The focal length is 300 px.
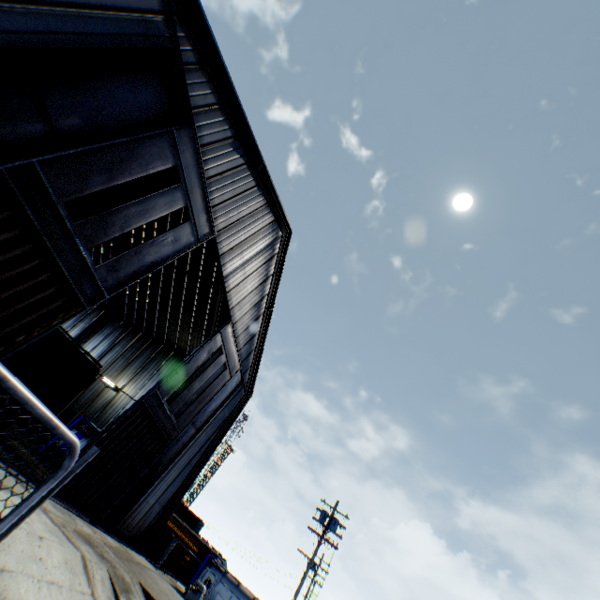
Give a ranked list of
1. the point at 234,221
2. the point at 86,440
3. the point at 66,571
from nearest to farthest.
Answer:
the point at 66,571, the point at 234,221, the point at 86,440

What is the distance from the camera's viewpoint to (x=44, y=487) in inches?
78.8

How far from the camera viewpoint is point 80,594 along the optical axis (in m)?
7.39

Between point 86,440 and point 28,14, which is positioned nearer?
point 28,14

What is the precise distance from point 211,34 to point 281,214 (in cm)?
930

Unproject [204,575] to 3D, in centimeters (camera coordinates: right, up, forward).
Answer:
(-786, -2273, 2478)

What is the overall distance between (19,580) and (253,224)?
14.8 metres

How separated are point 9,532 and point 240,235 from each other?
594 inches

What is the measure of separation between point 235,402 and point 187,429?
4.68 metres

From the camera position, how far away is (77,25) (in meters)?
7.61

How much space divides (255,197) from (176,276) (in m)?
12.9

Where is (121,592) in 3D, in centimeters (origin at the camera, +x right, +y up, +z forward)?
(-561, -918, 943)

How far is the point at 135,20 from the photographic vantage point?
28.3 feet

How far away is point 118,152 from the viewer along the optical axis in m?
9.32

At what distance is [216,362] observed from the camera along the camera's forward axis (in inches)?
708

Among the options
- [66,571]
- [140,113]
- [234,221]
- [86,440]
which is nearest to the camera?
[66,571]

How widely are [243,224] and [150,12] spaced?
27.9 ft

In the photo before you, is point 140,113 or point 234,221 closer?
point 140,113

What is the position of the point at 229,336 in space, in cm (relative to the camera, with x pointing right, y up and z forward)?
(-430, -219, 1822)

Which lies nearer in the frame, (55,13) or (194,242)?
(55,13)

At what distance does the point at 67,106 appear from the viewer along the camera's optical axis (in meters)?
8.37

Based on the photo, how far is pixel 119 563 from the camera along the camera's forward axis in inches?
444

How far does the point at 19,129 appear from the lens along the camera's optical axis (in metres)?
7.71
